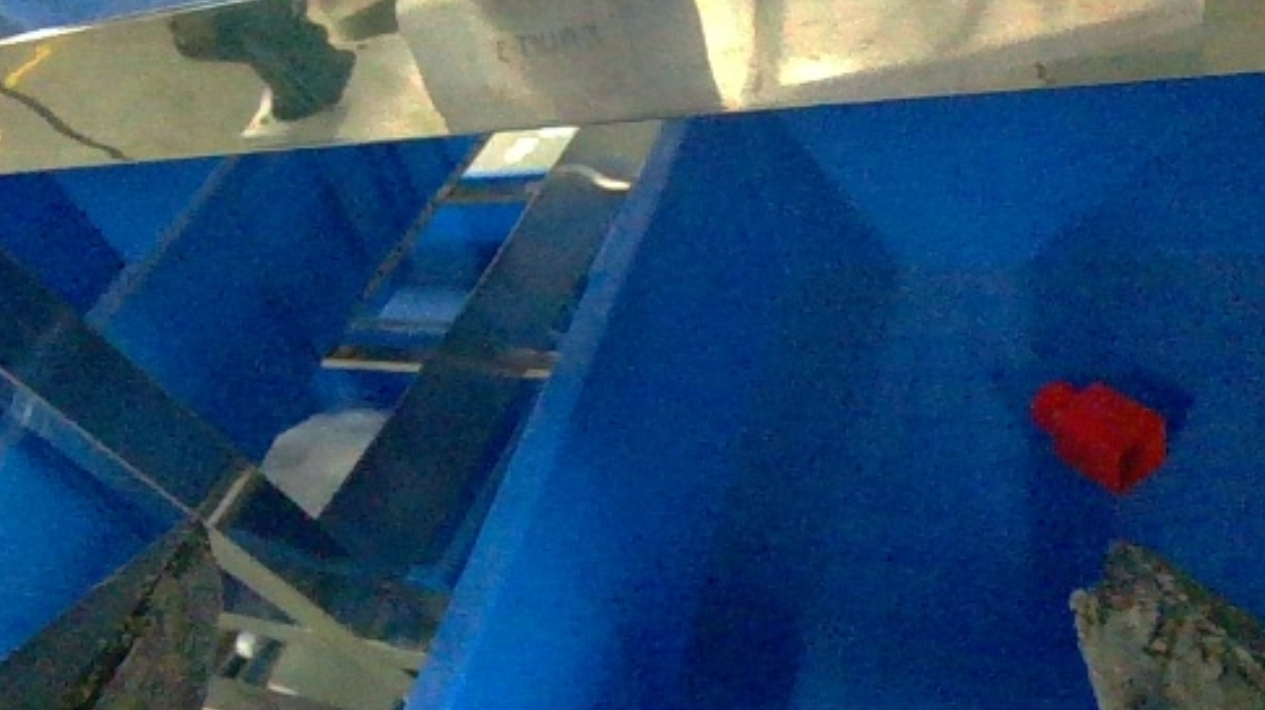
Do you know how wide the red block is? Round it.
0.04 m

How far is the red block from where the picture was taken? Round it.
0.49 m

